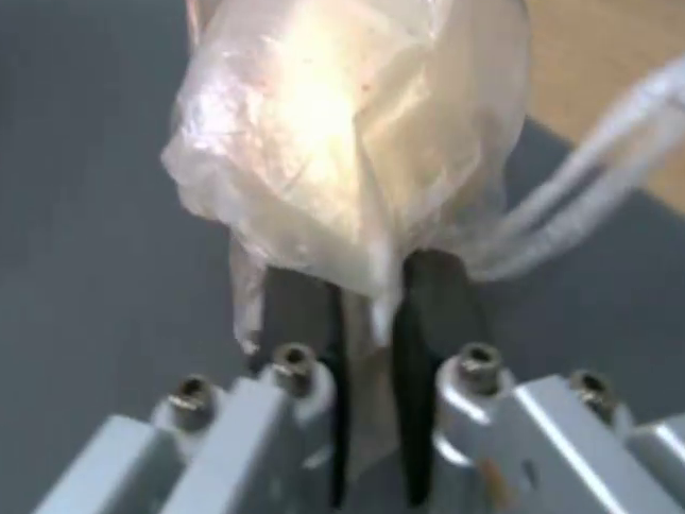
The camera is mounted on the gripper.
Q: Using depth, how far is the spot at 643,65 from the spot at 645,396?
A: about 12.5 centimetres
Q: How far from the spot at 579,193 is the spot at 451,443?
A: about 10.3 centimetres
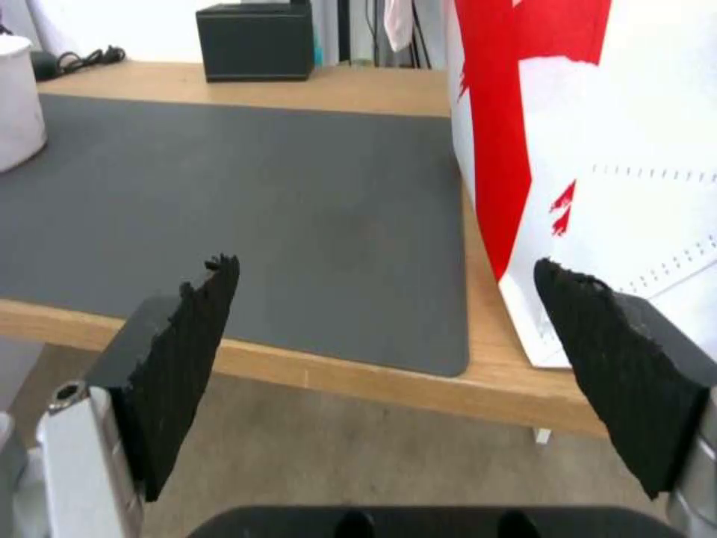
Q: Using depth, how far is the spot at 385,281 from the spot at 79,40?
A: about 103.2 centimetres
Q: How far from the spot at 121,101 is the spot at 250,94?
A: about 22.7 centimetres
